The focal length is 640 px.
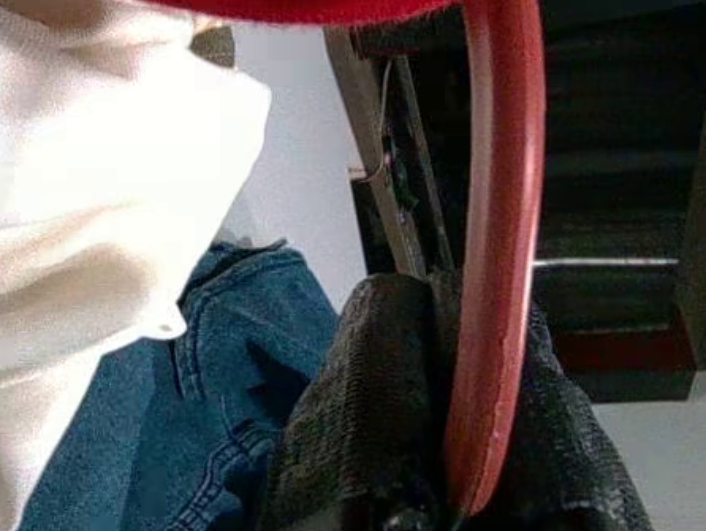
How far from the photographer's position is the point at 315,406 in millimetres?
67

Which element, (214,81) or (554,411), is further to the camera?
(214,81)

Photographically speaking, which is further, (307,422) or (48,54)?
(48,54)

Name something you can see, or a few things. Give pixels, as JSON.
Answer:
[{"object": "red hanger", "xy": [501, 192]}]

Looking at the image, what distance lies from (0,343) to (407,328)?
107mm

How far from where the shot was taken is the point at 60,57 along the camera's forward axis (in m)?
0.13

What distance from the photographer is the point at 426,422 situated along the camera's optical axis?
62 millimetres

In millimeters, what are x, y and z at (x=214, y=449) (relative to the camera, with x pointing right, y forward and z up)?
(-65, 307, -87)

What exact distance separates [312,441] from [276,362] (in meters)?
0.25

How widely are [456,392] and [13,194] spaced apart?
107 millimetres

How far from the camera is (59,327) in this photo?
147 millimetres

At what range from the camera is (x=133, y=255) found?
0.551 feet

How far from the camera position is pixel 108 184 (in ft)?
0.50

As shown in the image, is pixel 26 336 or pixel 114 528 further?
pixel 114 528

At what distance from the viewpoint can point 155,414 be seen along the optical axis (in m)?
0.28

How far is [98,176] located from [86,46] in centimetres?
2.9

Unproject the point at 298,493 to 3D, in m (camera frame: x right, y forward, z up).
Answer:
(-0.005, 0.061, -0.022)

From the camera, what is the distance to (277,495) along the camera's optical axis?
0.210 feet
